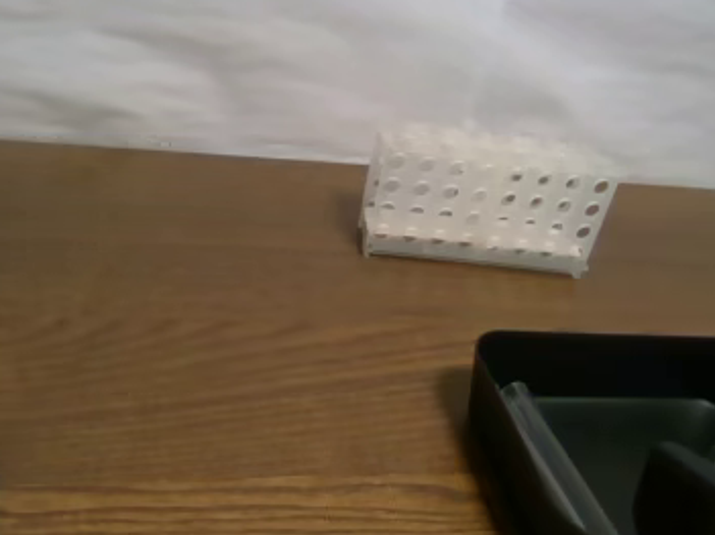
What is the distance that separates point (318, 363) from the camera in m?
0.397

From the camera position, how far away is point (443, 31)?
60.5cm

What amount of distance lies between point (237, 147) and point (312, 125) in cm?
7.6

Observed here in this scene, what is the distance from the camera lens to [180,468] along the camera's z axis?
1.031ft

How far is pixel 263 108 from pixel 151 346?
0.304 m

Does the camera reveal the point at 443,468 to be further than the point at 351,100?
No

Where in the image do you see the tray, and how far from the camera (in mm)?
(491,405), 342 mm

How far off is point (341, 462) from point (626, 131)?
0.526m

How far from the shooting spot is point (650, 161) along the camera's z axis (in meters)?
0.733

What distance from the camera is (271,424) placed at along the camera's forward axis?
1.148 feet

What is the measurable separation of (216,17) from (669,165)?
1.662ft

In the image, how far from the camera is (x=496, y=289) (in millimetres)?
504

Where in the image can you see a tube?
(563, 464)

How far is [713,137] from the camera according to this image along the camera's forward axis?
0.731 m

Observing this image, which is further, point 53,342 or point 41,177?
point 41,177

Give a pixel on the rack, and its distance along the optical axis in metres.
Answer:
(487, 200), 0.496 metres

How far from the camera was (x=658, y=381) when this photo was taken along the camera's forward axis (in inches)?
16.12

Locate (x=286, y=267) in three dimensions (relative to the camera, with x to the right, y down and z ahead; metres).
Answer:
(-0.053, 0.000, 0.479)

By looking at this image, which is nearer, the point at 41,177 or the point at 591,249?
the point at 41,177

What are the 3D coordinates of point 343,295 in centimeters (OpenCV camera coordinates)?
(-1.1, 1.9, 46.1)
